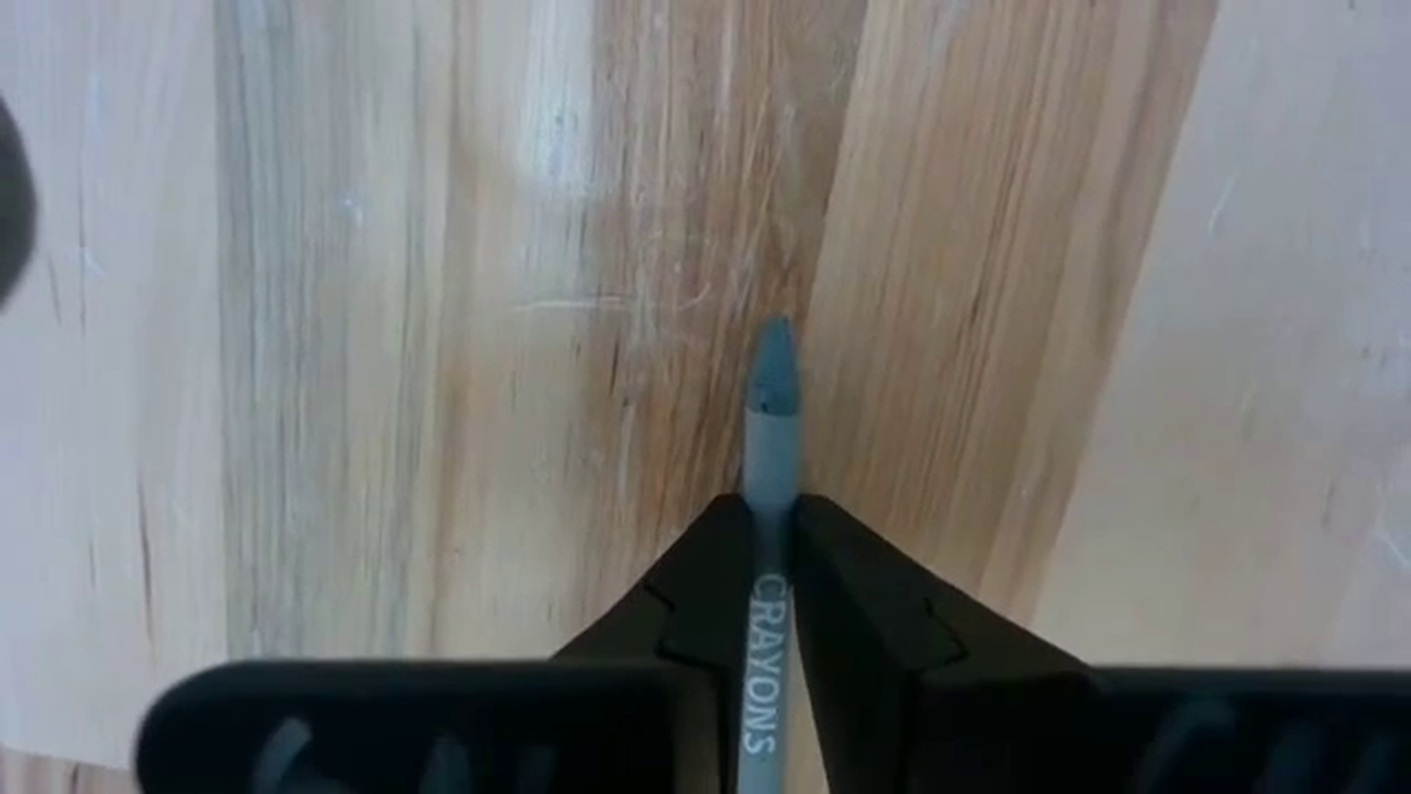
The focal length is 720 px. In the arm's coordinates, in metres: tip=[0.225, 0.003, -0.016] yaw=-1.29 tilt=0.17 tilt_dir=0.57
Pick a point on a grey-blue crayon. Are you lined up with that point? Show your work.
Grey-blue crayon: at (770, 431)
Going straight down, the gripper lands at: (776, 529)
Gap right in the picture ≈ -0.001 m
Gap up in the picture ≈ 0.017 m
Picture right, in the arm's axes = (cos(yaw), sin(yaw)) = (cos(-1.29), sin(-1.29)) = (0.277, -0.961)
Picture up, in the arm's axes = (-sin(yaw), cos(yaw)) = (0.961, 0.277)
Move = gap right · picture right + gap up · picture up = -0.001 · (0.277, -0.961) + 0.017 · (0.961, 0.277) = (0.016, 0.006) m
Target = tip + move = (0.225, 0.003) + (0.016, 0.006) = (0.241, 0.009) m
Length of the move = √(0.016² + 0.006²) = 0.017 m
Lined up (within 0.02 m)? 0.017 < 0.02, so yes
